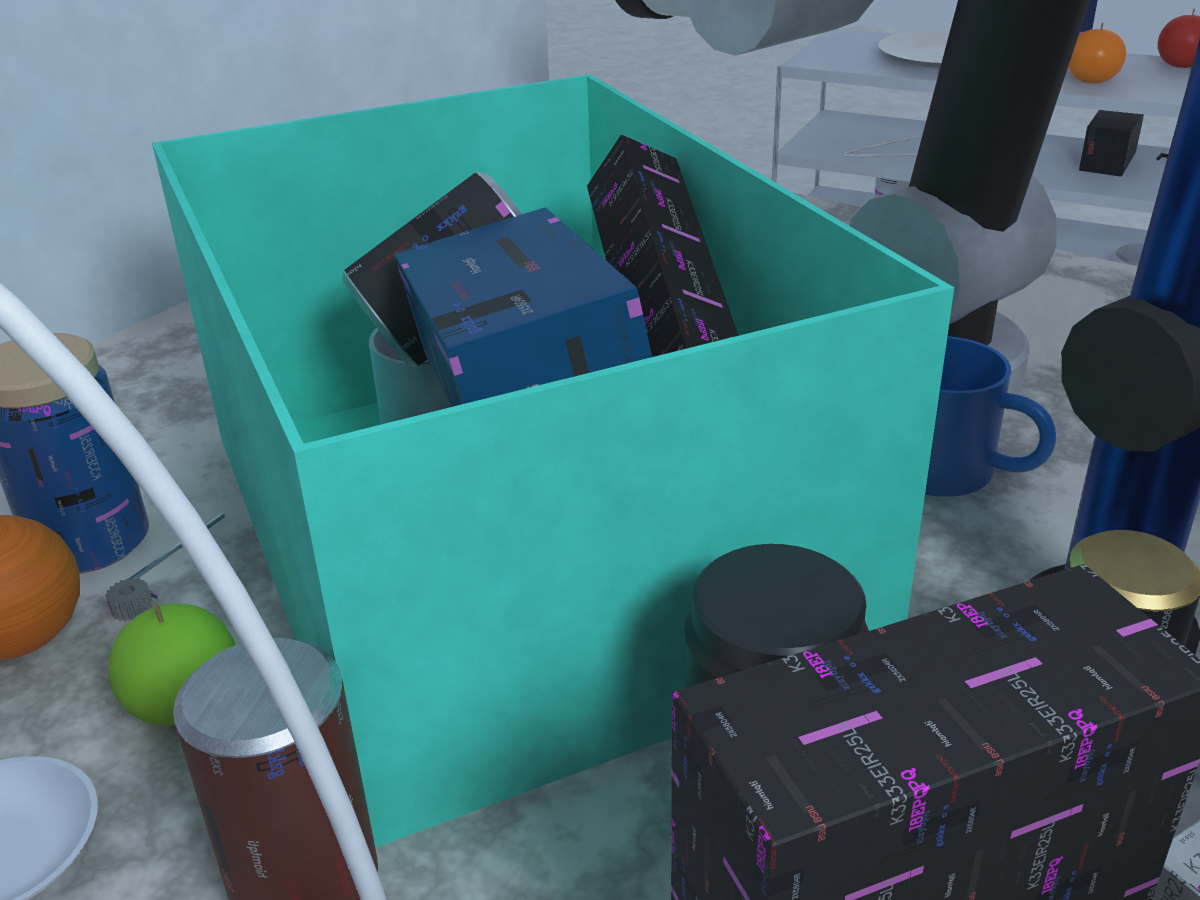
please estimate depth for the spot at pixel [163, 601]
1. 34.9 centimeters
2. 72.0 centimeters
2. 72.0 centimeters
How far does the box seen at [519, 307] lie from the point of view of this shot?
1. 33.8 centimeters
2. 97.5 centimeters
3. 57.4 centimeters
3. 57.4 centimeters
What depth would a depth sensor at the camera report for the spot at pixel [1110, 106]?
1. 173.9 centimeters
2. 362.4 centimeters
1. 173.9 centimeters
